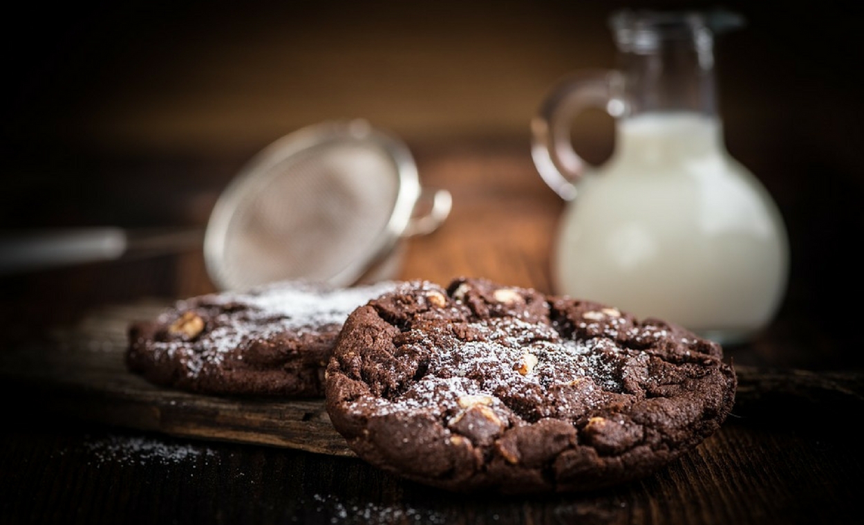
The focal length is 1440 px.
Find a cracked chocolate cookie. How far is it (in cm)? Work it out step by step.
Pixel: (519, 389)
Endpoints: (329, 379), (733, 400)
Span in pixels = sqrt((733 - 329)^2 + (400 - 379)^2) = 405 px
True span: about 9.2 cm
Distance from the camera = focal length * true span / span in pixels = 1440 * 9.2 / 405 = 32.7 cm
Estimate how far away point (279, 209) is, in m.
0.521
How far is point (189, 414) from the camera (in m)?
0.352
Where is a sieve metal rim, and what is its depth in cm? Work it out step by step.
Pixel: (299, 146)
Endpoints: (207, 222), (415, 165)
Span in pixels = sqrt((415 - 207)^2 + (222 - 165)^2) = 216 px
True span: about 7.8 cm
Distance from the camera = focal length * true span / span in pixels = 1440 * 7.8 / 216 = 52.0 cm
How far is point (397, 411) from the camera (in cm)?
31.6
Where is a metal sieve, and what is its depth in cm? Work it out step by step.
Pixel: (320, 208)
Endpoints: (204, 245), (446, 191)
Span in pixels = sqrt((446 - 204)^2 + (245 - 191)^2) = 248 px
True span: about 8.8 cm
Distance from the camera = focal length * true span / span in pixels = 1440 * 8.8 / 248 = 51.1 cm
